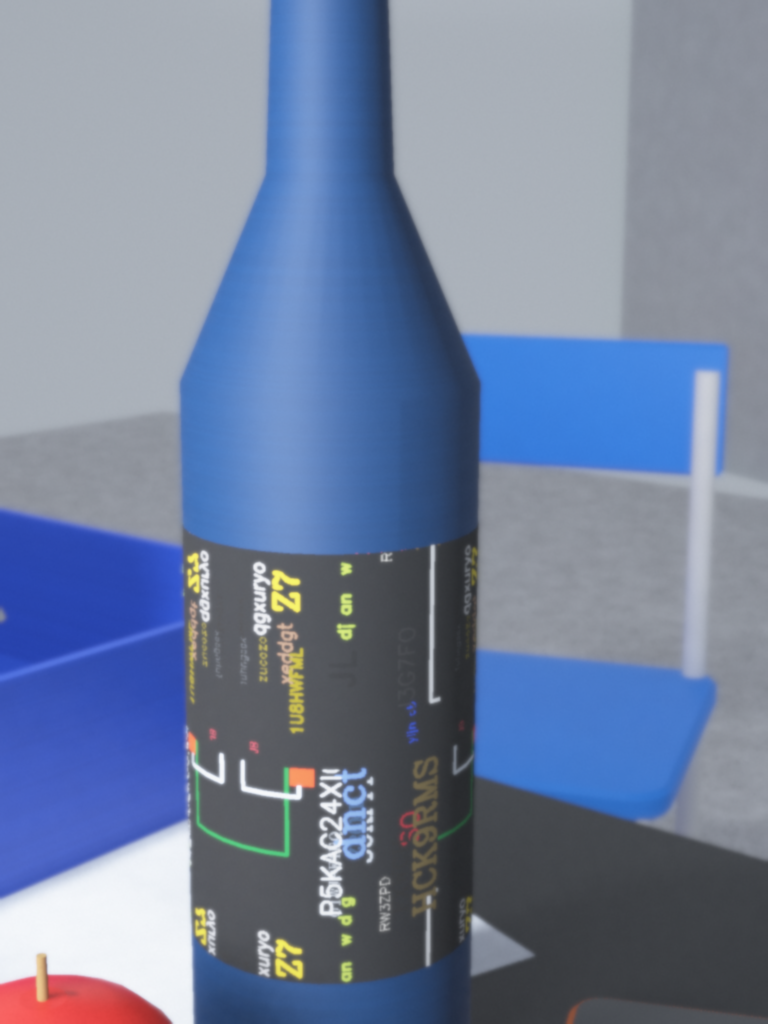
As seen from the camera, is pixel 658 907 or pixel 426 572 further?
pixel 658 907

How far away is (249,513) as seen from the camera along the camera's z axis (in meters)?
0.390

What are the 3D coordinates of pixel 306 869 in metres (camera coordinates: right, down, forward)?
(-0.019, 0.088, 0.405)

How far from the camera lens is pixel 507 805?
62.9 centimetres

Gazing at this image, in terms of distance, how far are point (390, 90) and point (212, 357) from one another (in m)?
0.077

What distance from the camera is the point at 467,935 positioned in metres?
0.437

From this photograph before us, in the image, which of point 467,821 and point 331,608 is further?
point 467,821

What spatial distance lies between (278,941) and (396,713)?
0.066 metres

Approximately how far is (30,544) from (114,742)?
0.222 metres

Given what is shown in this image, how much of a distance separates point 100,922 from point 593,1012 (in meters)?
0.165

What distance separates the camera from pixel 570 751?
1.697 metres

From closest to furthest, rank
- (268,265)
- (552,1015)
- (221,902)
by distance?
(268,265) < (221,902) < (552,1015)

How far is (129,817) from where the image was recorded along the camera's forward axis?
0.589 meters

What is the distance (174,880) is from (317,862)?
0.172m

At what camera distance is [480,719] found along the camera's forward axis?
1.792 m

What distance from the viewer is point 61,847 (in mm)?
565

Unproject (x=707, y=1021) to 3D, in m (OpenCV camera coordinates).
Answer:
(0.089, 0.141, 0.457)

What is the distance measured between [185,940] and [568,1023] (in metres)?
0.129

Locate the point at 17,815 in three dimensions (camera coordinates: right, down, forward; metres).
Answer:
(-0.121, 0.101, 0.548)

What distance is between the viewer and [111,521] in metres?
4.847

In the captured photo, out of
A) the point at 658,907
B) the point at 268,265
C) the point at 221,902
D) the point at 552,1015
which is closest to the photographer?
the point at 268,265

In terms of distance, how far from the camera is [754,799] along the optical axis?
9.120ft

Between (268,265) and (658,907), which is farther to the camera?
(658,907)
